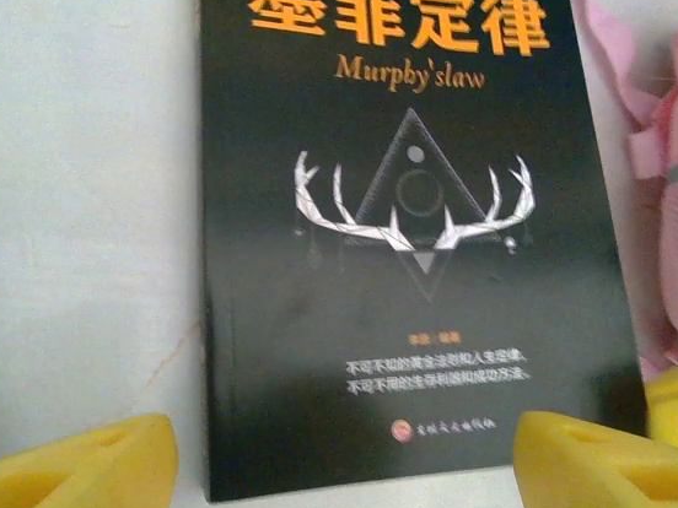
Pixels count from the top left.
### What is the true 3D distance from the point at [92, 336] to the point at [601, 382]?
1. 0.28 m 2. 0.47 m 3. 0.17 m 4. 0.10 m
3

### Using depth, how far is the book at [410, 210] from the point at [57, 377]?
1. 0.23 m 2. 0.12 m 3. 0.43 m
2

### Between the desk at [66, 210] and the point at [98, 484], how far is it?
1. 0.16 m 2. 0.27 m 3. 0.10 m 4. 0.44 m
3

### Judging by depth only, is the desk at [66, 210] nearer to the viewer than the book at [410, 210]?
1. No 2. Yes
2

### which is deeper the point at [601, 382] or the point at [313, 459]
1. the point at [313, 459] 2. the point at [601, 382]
2

